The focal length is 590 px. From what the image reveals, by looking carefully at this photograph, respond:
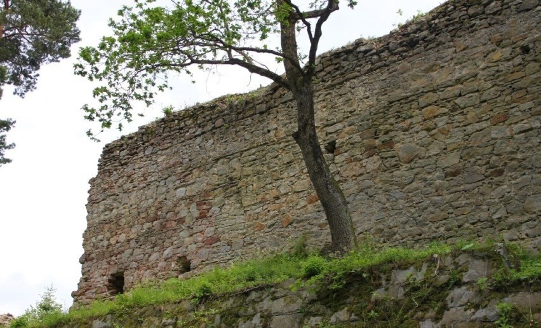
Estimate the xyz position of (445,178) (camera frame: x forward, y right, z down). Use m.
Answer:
(8.80, 2.61, 0.22)

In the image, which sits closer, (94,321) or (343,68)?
(94,321)

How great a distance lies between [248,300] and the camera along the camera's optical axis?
7.11 m

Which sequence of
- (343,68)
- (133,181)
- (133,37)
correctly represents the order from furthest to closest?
1. (133,181)
2. (343,68)
3. (133,37)

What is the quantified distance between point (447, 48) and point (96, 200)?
26.6 feet

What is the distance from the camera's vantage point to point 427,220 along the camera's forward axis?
8766 mm

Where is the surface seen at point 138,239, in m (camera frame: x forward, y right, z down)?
(12.01, -2.70, 1.54)

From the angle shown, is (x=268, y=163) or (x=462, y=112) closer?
(x=462, y=112)

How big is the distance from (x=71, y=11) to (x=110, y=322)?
955cm

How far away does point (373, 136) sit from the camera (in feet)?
31.9

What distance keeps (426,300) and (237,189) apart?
231 inches

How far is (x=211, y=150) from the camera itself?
1170 cm

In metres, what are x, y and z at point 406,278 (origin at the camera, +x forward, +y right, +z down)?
(5.99, 1.38, 1.16)

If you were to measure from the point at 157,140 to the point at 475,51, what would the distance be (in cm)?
668

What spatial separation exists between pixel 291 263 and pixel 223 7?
4.01 metres

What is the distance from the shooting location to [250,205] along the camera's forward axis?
1080 centimetres

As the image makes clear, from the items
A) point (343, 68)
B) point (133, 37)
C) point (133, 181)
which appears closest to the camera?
point (133, 37)

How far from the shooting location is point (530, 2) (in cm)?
889

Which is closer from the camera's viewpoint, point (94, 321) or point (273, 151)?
point (94, 321)

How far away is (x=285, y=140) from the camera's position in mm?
10742

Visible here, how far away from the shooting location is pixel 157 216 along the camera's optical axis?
11.9 meters

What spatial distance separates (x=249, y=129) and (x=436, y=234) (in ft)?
13.9

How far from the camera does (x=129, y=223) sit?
12.3 metres
